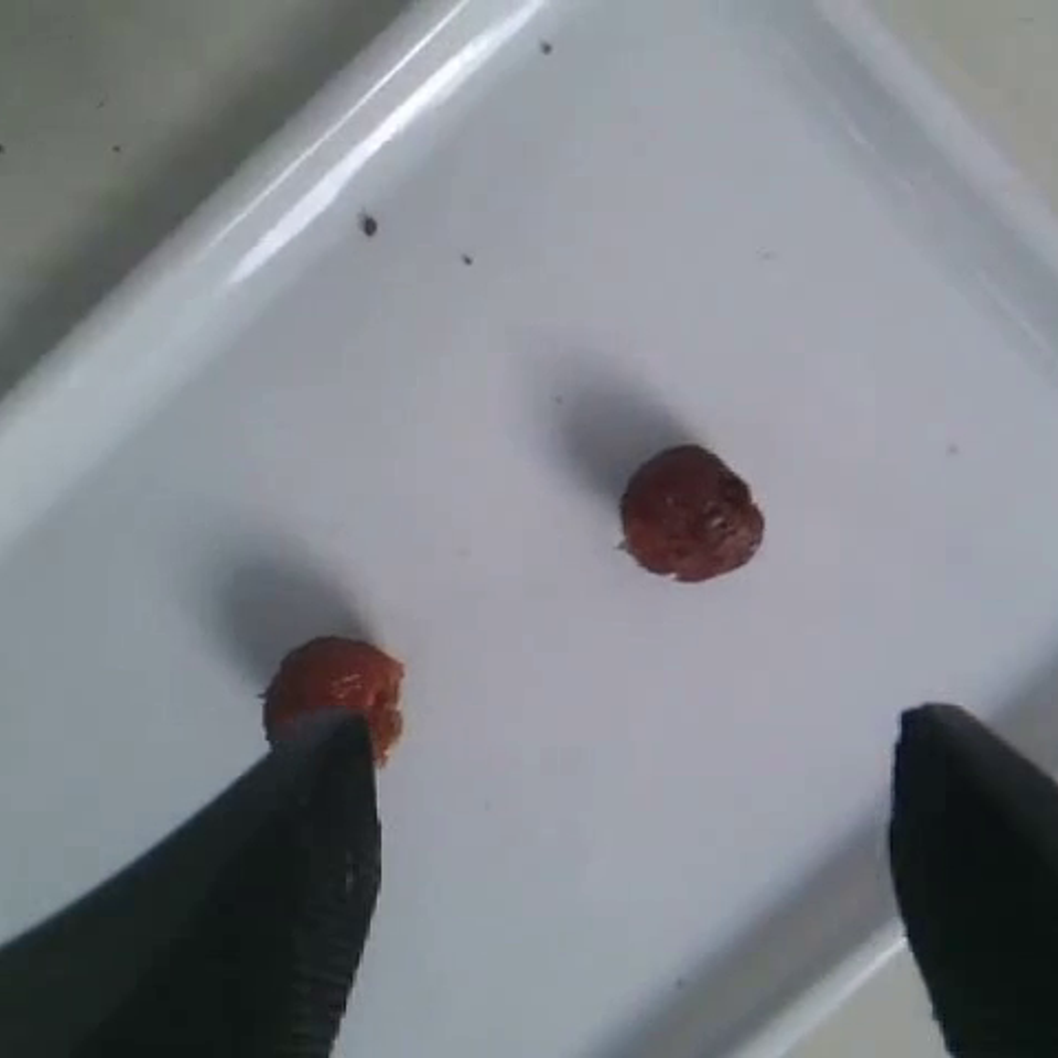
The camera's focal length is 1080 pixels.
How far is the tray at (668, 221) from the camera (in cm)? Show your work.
Physical size ≈ 20.1 cm
Edges: (171, 240), (845, 992)
Size in pixels = √((845 - 171)² + (992 - 240)²) = 1010 px
Depth = focal length · physical size / size in pixels = 1080 · 20.1 / 1010 = 21.5 cm
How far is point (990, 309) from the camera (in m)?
0.216
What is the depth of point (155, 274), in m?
0.212
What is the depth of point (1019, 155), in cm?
21.6
